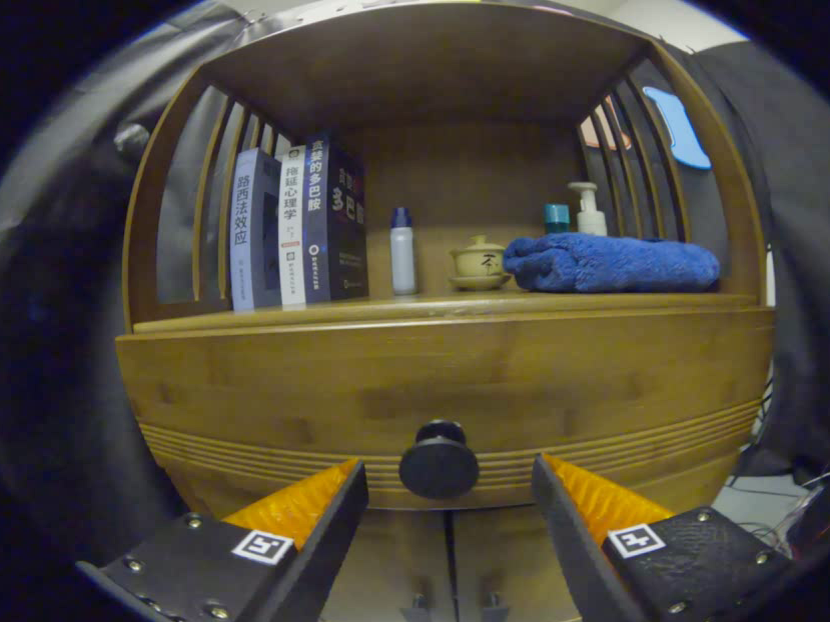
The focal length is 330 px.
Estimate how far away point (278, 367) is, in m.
0.177
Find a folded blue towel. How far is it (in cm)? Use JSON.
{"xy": [613, 264], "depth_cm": 21.7}
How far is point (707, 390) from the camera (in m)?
0.183
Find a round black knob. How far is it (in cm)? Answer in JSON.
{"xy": [438, 459], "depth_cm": 14.8}
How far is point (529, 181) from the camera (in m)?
0.503
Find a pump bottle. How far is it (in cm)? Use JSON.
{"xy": [588, 209], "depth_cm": 43.1}
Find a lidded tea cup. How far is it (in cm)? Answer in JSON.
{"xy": [478, 262], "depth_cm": 41.5}
